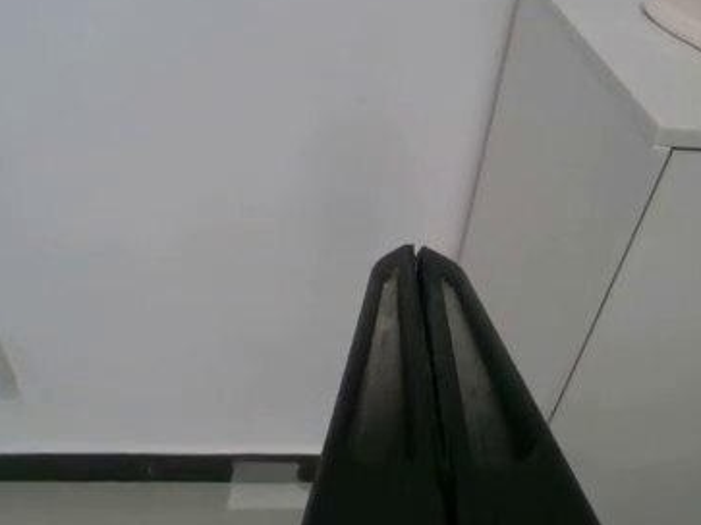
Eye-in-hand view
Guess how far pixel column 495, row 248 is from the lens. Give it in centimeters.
50.7 cm

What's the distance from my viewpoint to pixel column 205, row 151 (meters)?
0.546 m

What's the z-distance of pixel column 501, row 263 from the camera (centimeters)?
49.5 cm

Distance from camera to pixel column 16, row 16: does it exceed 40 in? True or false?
false

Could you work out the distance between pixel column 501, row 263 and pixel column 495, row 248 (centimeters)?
1.8 cm

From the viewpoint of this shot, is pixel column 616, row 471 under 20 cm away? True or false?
false

